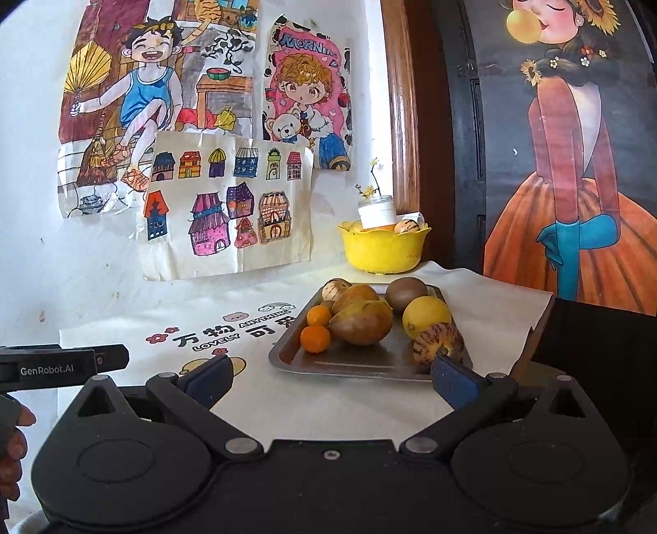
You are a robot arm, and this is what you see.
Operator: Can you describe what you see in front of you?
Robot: I see a table with a white cover, holding a metal tray of mixed fruit and a yellow bowl behind it. Colourful drawings, including one of little houses, hang on the white wall, and a painting of a woman in an orange skirt is on the right. My black gripper is in the foreground.
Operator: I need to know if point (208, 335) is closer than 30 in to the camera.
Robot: Yes.
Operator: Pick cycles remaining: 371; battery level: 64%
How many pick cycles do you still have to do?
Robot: 371 pick cycles
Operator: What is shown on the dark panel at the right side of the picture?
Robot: It is a painting of a woman in an orange skirt and blue gloves blowing a yellow bubble.
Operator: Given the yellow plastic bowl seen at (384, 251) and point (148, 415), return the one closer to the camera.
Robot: point (148, 415)
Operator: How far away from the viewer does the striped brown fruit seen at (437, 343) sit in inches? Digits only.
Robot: 10.9
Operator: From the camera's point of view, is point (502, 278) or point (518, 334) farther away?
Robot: point (502, 278)
